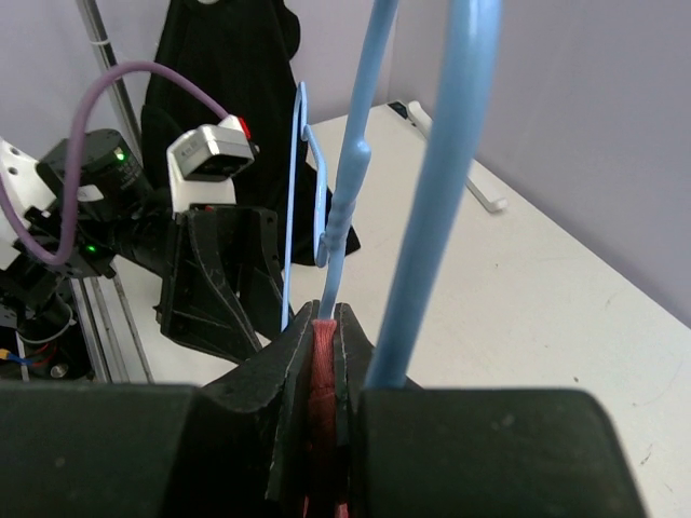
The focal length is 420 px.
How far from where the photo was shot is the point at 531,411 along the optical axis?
0.03 metres

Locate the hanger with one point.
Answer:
(443, 162)

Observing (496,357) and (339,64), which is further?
(339,64)

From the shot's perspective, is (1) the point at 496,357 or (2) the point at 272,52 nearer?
(1) the point at 496,357

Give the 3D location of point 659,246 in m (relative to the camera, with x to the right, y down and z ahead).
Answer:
(0.474, -0.028, 0.633)

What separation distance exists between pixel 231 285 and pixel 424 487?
1.123 feet

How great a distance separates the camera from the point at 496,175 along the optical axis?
2.830ft

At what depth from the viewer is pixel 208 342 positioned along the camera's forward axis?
31.2 centimetres

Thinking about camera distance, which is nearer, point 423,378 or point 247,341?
point 247,341

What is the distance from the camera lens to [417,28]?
0.88m

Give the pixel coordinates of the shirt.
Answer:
(325,373)

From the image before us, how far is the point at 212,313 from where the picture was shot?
30.7cm

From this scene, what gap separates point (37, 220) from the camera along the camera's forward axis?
353mm

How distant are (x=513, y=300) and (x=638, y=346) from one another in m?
0.18

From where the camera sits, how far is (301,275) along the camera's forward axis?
2.162 ft

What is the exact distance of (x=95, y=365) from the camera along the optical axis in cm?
54.6

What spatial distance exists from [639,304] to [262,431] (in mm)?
750

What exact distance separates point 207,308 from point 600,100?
2.101ft

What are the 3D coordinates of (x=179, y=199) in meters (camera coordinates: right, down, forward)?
(-0.121, -0.048, 0.308)
